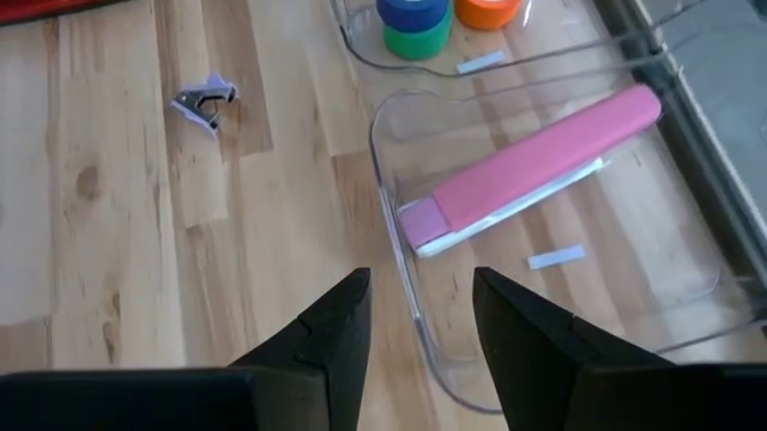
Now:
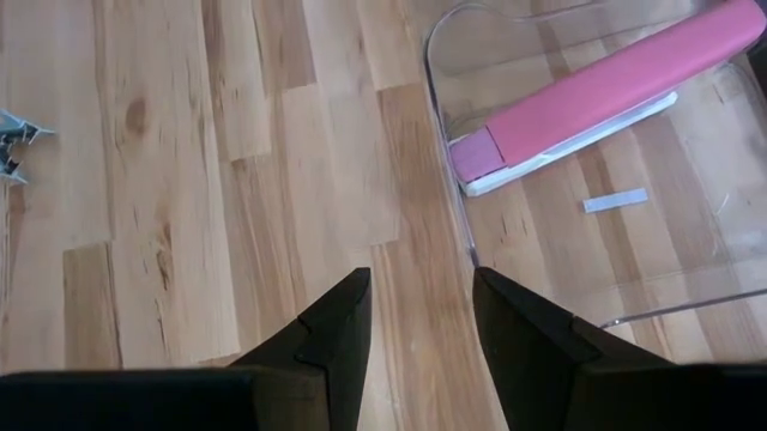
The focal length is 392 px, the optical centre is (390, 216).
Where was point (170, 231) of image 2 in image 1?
[119, 301]
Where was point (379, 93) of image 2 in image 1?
[333, 159]
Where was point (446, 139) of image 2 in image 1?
[395, 206]
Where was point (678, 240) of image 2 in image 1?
[615, 292]
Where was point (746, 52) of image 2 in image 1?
[654, 124]
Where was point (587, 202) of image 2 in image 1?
[532, 260]
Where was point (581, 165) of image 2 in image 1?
[524, 225]
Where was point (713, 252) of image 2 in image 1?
[647, 302]
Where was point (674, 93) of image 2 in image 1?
[599, 159]
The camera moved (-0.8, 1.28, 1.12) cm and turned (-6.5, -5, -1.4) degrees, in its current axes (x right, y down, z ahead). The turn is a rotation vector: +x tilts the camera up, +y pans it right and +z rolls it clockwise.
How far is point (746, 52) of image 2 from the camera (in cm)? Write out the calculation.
In image 1: (654, 124)
Lens distortion: small
Corrected for the turn = (654, 124) rotated by (6.5, 5, 1.4) degrees = (721, 75)
Parallax in x = 721 - 746 = -25 px
Pixels from centre = 721 - 390 = 331 px
Depth = (focal length · move right - pixels from centre · move ahead) / parallax = (392 · (-0.8) - 331 · 1.12) / (-25) = (-313.6 - 370.72) / (-25) = -684.32 / (-25) = 27.4 cm
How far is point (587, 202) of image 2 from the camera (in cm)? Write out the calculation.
In image 1: (532, 260)
Lens distortion: small
Corrected for the turn = (532, 260) rotated by (6.5, 5, 1.4) degrees = (570, 220)
Parallax in y = 220 - 202 = 18 px
Pixels from centre = 220 - 216 = 4 px
Depth = (focal length · move down - pixels from centre · move ahead) / parallax = (392 · 1.28 - 4 · 1.12) / 18 = (501.76 - 4.48) / 18 = 497.28 / 18 = 27.6 cm
